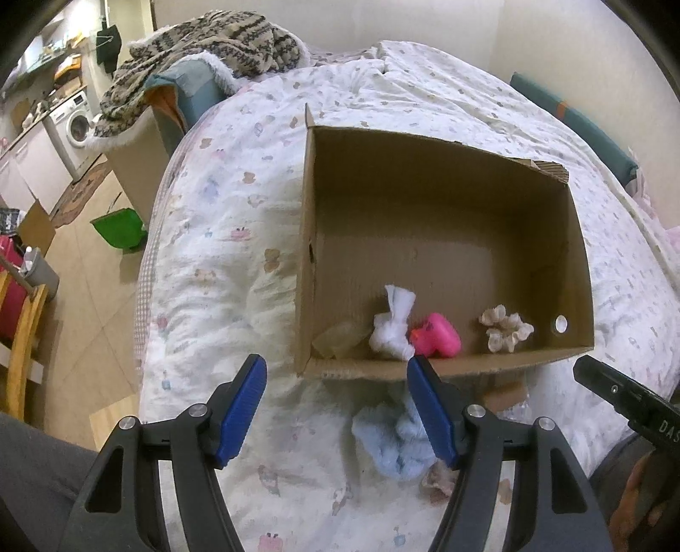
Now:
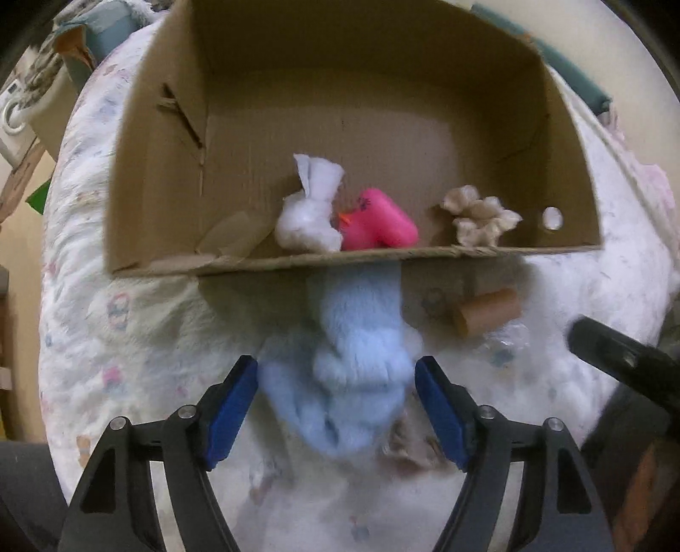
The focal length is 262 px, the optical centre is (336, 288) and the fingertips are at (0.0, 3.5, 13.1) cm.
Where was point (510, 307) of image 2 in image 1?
[518, 394]
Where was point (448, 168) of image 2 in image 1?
[487, 287]
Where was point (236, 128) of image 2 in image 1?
[338, 250]
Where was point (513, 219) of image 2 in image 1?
[528, 331]
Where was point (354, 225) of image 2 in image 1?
[421, 339]
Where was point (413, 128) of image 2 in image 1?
[464, 254]
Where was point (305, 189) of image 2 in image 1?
[392, 312]
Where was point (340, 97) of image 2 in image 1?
[414, 228]
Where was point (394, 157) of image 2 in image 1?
[449, 282]
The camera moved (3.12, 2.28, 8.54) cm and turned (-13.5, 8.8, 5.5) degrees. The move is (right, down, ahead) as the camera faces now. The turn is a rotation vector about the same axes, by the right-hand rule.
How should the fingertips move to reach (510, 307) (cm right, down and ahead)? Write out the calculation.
Match in image 1: (518, 394)
Lens distortion: too large to triangulate
Depth ≈ 14.2 cm
Right of the camera ≈ 11.2 cm
Down from the camera ≈ 1.2 cm
Offset = (right, down, depth) - fingertips = (11.2, 1.2, 14.2) - (0.0, 3.5, 13.1) = (11.2, -2.3, 1.1) cm
Between the fingers? no
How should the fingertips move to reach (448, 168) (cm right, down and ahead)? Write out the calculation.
Match in image 1: (487, 287)
Lens distortion: too large to triangulate
Depth ≈ 18.8 cm
Right of the camera ≈ 9.3 cm
Down from the camera ≈ -10.0 cm
Offset = (right, down, depth) - fingertips = (9.3, -10.0, 18.8) - (0.0, 3.5, 13.1) = (9.3, -13.5, 5.7) cm
Between the fingers? no
